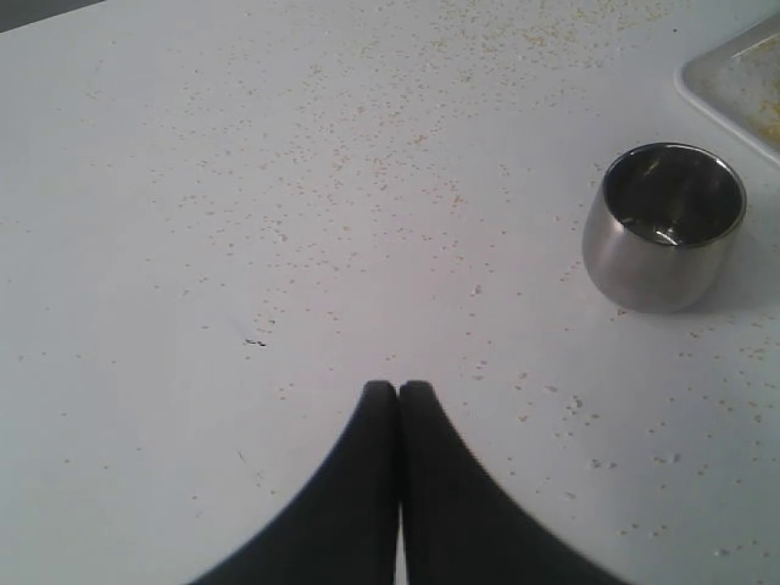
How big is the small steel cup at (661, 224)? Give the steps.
True size ≈ 9.1 cm
Edges: (626, 308), (695, 147)
Size in the image = √((695 − 626)² + (308 − 147)²) = 175 px
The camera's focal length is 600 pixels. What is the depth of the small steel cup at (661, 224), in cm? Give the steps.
Distance from the camera = focal length × true size / size in the image = 600 × 9.1 / 175 = 31.2 cm
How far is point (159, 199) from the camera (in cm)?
45.0
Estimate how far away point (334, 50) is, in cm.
51.6
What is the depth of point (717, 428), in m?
0.307
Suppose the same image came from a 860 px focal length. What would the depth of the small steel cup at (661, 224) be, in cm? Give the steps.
Distance from the camera = focal length × true size / size in the image = 860 × 9.1 / 175 = 44.7 cm
